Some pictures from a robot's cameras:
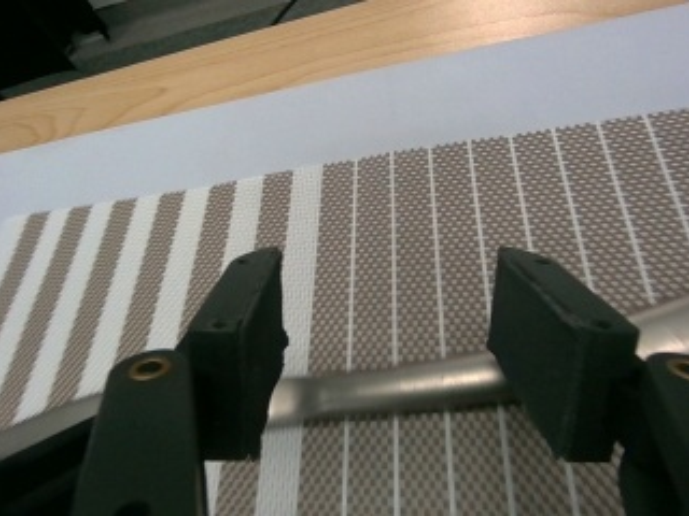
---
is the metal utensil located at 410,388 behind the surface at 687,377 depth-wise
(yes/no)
yes
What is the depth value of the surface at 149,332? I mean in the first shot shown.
15.4 cm
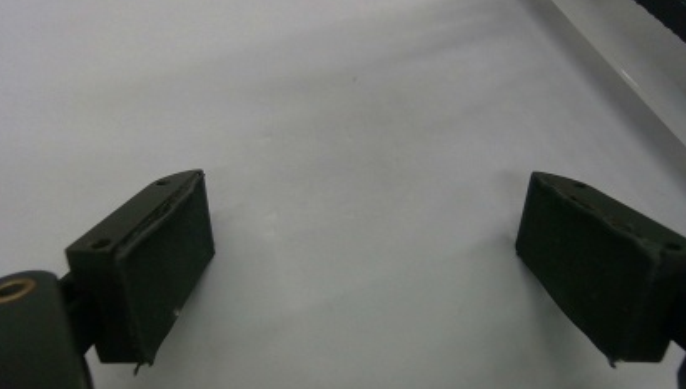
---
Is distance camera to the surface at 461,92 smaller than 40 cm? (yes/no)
yes
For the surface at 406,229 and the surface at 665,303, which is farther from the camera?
the surface at 406,229
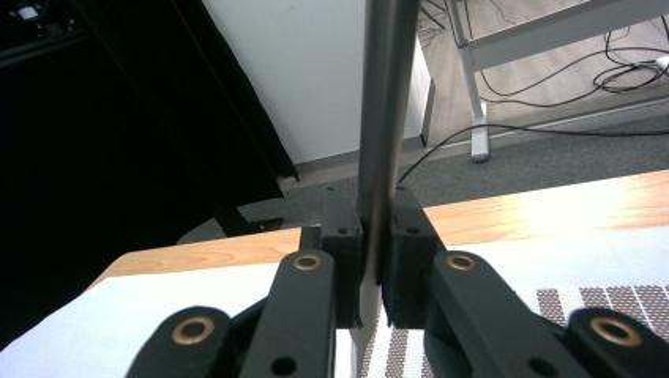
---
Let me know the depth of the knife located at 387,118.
7.3 cm
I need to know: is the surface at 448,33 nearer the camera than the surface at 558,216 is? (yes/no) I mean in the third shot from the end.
no
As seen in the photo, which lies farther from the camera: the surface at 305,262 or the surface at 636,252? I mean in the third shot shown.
the surface at 636,252
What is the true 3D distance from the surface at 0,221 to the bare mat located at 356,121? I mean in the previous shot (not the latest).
13.3 cm
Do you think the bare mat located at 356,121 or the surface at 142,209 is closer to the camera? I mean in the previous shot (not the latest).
the surface at 142,209
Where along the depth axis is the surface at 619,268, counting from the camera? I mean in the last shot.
20.5 cm
